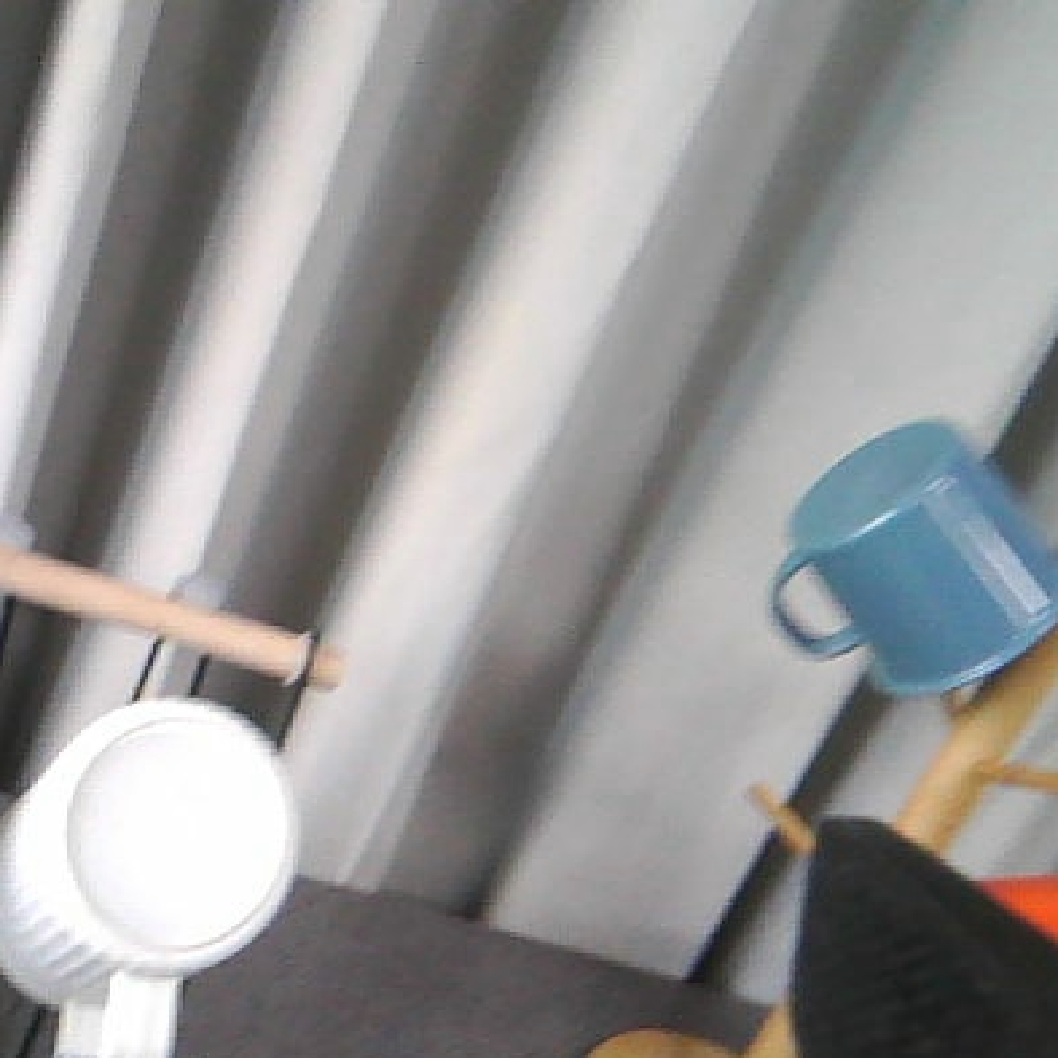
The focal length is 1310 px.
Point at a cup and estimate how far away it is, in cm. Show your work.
Location: (917, 535)
Opposite edges: (828, 474), (988, 672)
Size in pixels = √((988 − 828)² + (672 − 474)²) = 255 px
Real size ≈ 8.6 cm
Distance = focal length × real size ÷ size in pixels = 1310 × 8.6 ÷ 255 = 44.2 cm
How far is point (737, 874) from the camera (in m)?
0.640
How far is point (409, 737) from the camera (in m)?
0.600
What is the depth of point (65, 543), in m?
0.582
